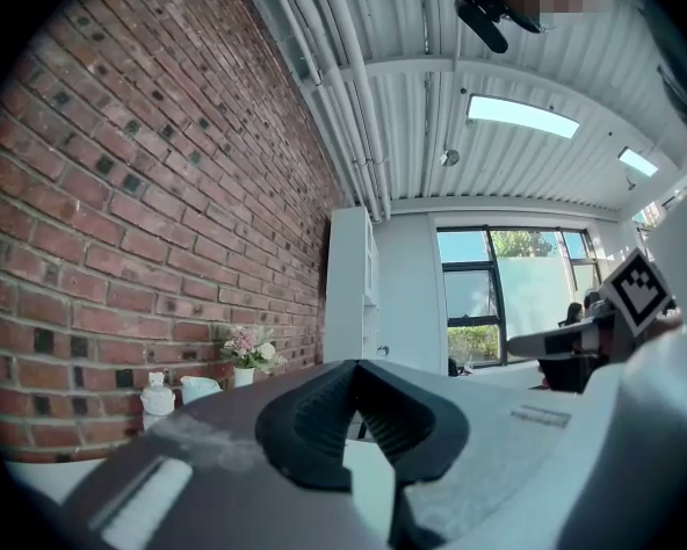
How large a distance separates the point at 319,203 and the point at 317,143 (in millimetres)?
517

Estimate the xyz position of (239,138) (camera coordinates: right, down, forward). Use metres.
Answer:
(-0.395, -0.505, 0.502)

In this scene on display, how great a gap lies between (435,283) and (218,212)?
2.27 m

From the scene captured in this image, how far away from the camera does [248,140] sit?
547mm

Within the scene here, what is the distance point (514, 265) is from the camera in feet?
6.73

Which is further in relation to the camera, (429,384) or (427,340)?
(427,340)

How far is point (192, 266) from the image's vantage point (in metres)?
0.39

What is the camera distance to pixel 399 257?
228.0 cm

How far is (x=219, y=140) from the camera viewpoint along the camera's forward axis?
16.82 inches

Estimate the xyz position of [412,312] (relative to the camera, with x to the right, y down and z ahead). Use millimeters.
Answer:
(848, 470, 2036)

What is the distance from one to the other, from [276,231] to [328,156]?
111.6cm

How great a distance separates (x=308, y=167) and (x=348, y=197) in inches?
41.74

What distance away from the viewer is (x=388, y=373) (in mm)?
89

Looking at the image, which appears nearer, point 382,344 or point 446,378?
point 446,378

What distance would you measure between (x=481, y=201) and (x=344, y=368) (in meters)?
3.10

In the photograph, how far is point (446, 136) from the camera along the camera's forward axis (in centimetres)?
136.1

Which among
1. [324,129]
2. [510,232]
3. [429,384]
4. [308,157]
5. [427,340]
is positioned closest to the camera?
[429,384]

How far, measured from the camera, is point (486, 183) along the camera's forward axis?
1855 mm

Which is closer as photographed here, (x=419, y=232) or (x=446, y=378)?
(x=446, y=378)

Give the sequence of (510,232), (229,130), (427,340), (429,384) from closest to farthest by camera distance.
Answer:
(429,384) → (229,130) → (427,340) → (510,232)

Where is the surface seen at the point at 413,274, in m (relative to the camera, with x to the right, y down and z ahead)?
(0.914, -0.005, 2.170)

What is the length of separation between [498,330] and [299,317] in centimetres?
273.5

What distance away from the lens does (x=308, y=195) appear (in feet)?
3.42
